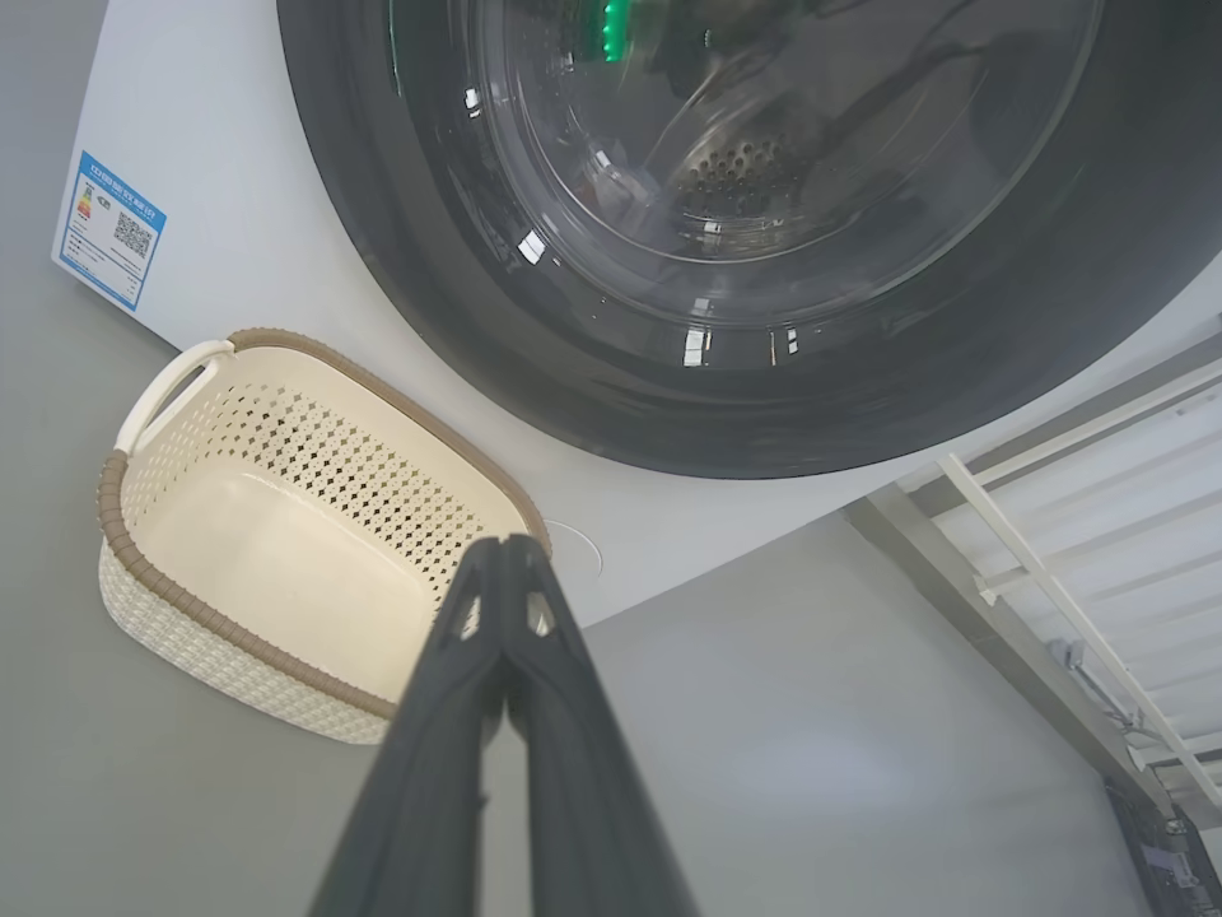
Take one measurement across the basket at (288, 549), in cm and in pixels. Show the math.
Actual size: about 23.8 cm
Opposite edges: (197, 678), (399, 393)
Size in the image = sqrt((399 - 197)^2 + (678 - 393)^2) = 349 px
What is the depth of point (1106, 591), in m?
1.19
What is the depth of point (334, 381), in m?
0.47
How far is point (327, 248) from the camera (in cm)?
42.1
